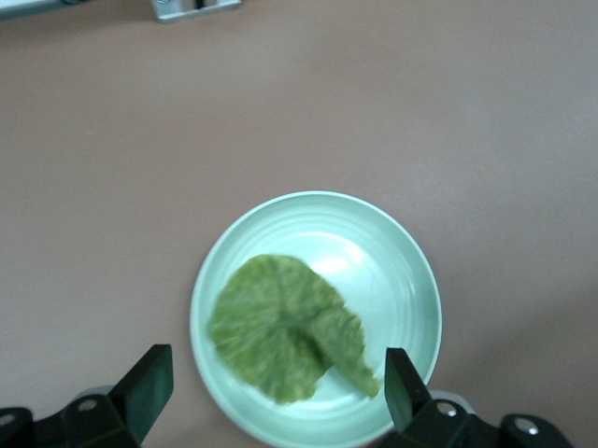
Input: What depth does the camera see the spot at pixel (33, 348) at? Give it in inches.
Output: Roughly 10.7 inches.
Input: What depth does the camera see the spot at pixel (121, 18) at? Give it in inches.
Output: Roughly 13.4 inches.
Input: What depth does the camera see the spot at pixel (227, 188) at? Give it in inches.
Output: Roughly 12.6 inches.
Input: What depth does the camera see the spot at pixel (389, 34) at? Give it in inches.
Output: Roughly 15.1 inches.
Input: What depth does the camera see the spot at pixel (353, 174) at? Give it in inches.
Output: Roughly 13.5 inches.
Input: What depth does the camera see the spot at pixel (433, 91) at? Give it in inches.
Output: Roughly 14.8 inches.
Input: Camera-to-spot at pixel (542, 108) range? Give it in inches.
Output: Roughly 15.5 inches.
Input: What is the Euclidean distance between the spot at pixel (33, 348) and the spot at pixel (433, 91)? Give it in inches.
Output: Roughly 16.8 inches.
